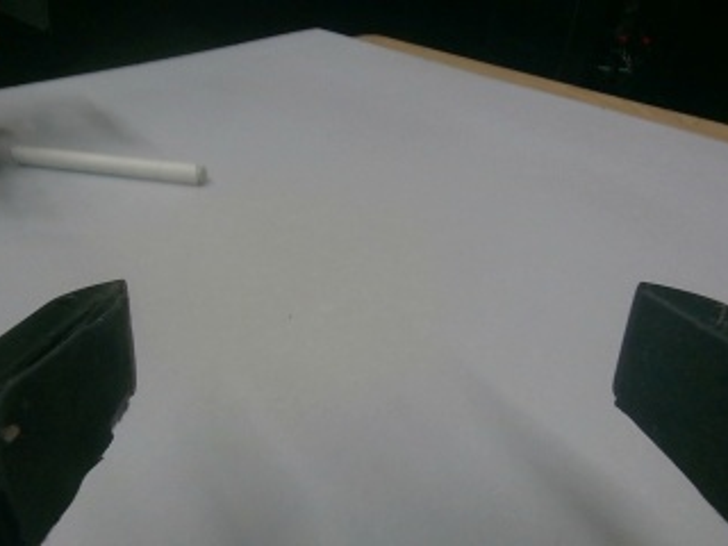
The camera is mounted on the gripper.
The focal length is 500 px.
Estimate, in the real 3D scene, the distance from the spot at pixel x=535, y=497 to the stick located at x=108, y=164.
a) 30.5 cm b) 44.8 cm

a) 30.5 cm

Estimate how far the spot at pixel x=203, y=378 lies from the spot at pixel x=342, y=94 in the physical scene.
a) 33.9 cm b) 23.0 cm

a) 33.9 cm

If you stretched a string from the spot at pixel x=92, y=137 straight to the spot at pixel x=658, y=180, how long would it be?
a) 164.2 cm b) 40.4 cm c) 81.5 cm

b) 40.4 cm

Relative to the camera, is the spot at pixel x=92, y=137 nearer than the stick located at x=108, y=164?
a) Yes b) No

b) No

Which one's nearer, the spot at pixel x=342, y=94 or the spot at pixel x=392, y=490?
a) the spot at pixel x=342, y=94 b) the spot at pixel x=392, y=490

b) the spot at pixel x=392, y=490

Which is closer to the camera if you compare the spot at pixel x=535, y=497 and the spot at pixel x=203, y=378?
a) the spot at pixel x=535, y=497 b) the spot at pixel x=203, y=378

a) the spot at pixel x=535, y=497

